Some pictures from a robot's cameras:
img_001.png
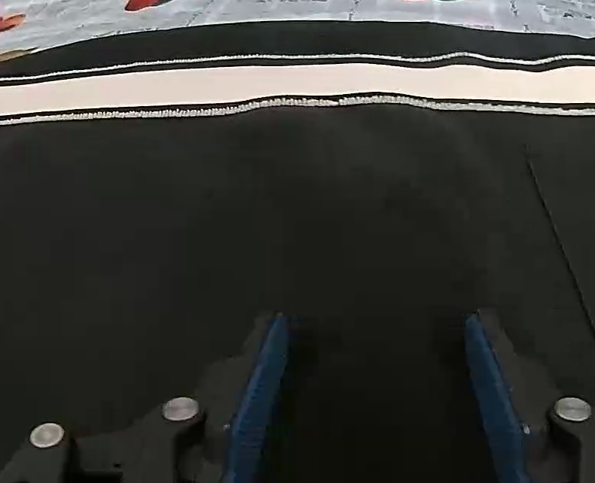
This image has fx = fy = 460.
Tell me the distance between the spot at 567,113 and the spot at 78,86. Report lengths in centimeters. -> 25.9 centimetres or so.
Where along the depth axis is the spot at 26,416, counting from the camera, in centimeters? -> Maybe 13.2 centimetres.
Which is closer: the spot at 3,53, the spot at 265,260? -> I'd say the spot at 265,260.
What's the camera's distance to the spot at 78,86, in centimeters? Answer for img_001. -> Maybe 23.9 centimetres.
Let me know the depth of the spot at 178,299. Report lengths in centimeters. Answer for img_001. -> Around 15.2 centimetres.
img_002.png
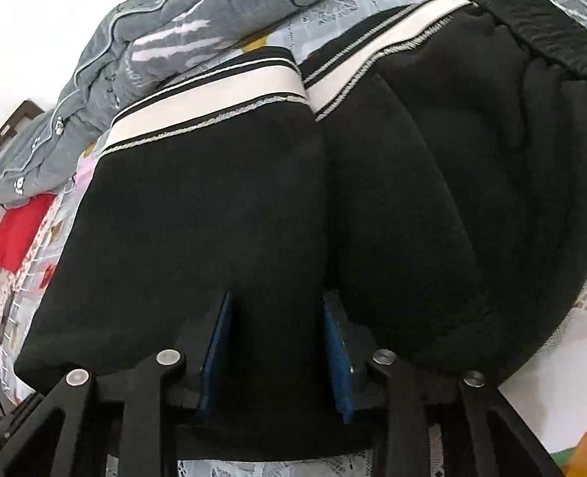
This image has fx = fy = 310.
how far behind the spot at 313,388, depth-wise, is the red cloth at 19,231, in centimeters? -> Around 54.7 centimetres deeper.
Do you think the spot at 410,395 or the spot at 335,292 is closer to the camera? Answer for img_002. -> Looks like the spot at 410,395.
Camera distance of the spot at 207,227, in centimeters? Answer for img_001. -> 16.9 centimetres or so.
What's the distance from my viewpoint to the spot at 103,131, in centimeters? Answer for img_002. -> 61.3 centimetres.
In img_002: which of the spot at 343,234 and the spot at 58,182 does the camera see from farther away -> The spot at 58,182.
